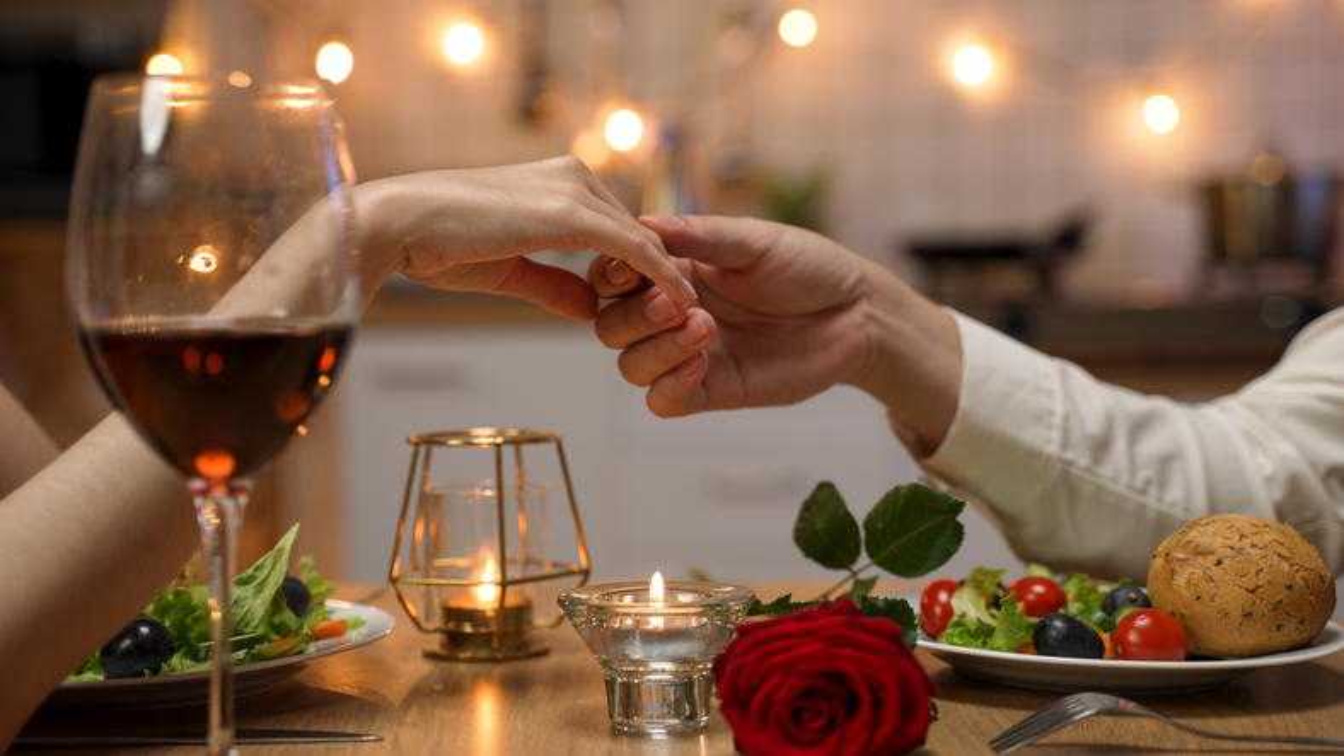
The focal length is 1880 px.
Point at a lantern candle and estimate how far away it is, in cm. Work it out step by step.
Position in the image: (488, 623)
Edge pixels: (444, 618), (531, 628)
Span in the image = sqrt((531 - 444)^2 + (628 - 618)^2) = 88 px
Physical span: about 4.2 cm
Distance from the camera = focal length * physical span / span in the image = 1880 * 4.2 / 88 = 89.7 cm
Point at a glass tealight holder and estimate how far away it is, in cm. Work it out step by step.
Position in the image: (657, 647)
Edge pixels: (560, 606), (712, 671)
Span in the image = sqrt((712 - 560)^2 + (671 - 606)^2) = 165 px
Physical span: about 6.5 cm
Distance from the camera = focal length * physical span / span in the image = 1880 * 6.5 / 165 = 74.1 cm
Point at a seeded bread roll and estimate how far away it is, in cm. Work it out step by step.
Position in the image: (1242, 586)
Edge pixels: (1148, 569), (1334, 603)
Span in the image = sqrt((1334 - 1148)^2 + (603 - 569)^2) = 189 px
Physical span: about 8.2 cm
Distance from the camera = focal length * physical span / span in the image = 1880 * 8.2 / 189 = 81.6 cm
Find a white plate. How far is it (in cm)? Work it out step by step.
Position in the image: (200, 681)
Edge pixels: (43, 705), (394, 623)
Span in the image = sqrt((394 - 43)^2 + (705 - 623)^2) = 360 px
Physical span: about 15.2 cm
Distance from the camera = focal length * physical span / span in the image = 1880 * 15.2 / 360 = 79.4 cm
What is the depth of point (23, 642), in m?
0.713
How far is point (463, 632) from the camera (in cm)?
89.9
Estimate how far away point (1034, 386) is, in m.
1.106
